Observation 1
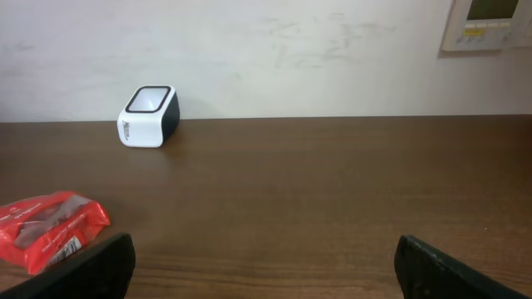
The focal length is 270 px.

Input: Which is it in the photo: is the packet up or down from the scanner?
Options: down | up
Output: down
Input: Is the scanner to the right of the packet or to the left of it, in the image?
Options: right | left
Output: right
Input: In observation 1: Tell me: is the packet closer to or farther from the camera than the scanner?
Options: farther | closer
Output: closer
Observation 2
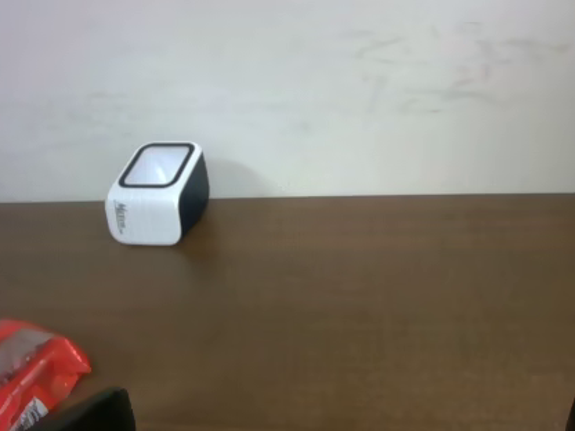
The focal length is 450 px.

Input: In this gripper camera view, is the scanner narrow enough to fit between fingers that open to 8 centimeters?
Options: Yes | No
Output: No
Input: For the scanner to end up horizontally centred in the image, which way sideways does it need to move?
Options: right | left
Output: right
